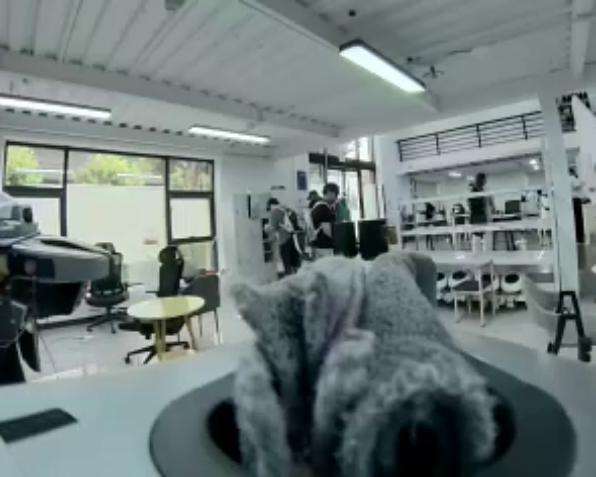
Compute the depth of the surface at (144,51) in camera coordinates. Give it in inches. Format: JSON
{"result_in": 99.7}
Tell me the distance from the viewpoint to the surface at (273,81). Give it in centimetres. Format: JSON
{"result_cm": 335.0}
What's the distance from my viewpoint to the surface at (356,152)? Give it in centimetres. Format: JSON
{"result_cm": 558.4}
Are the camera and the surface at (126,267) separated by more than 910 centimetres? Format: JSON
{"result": false}
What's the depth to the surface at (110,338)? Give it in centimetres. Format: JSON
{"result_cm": 372.6}
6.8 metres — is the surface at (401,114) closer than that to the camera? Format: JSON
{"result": true}
